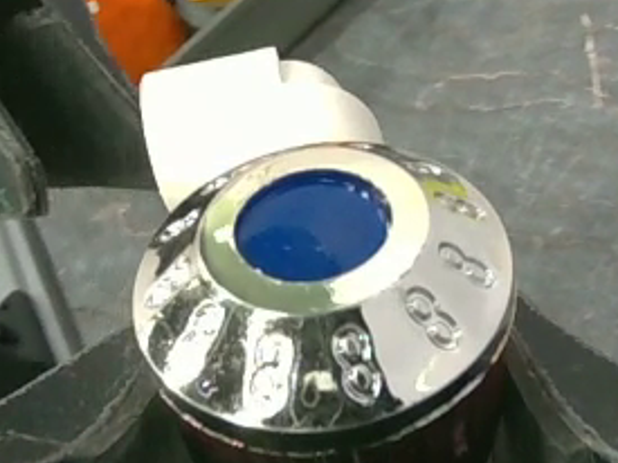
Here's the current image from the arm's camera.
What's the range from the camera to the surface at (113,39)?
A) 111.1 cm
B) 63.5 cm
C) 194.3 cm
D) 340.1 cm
B) 63.5 cm
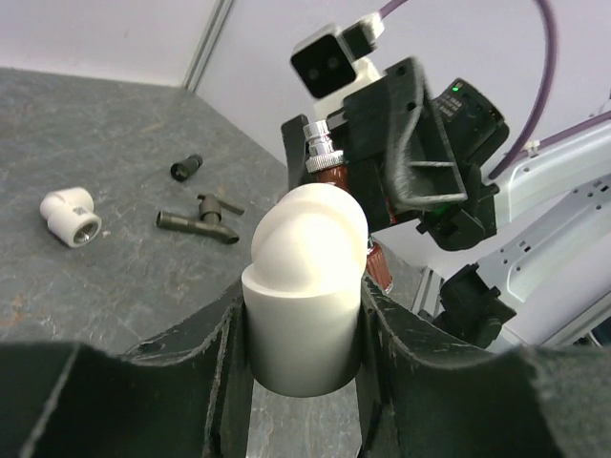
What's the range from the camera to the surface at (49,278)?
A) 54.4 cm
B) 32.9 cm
B) 32.9 cm
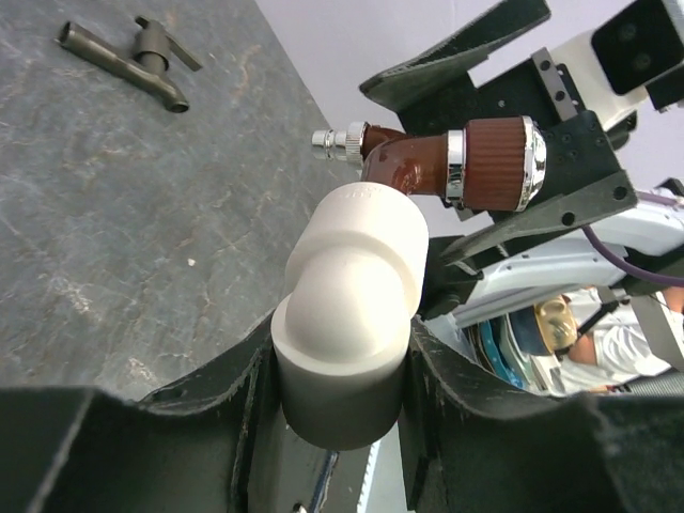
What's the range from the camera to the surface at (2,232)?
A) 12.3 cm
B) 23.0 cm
B) 23.0 cm
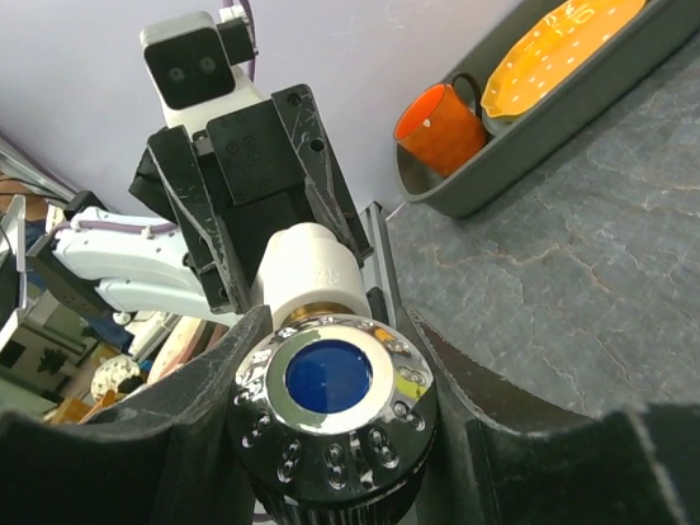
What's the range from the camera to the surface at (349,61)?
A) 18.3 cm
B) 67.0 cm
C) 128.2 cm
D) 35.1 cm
B) 67.0 cm
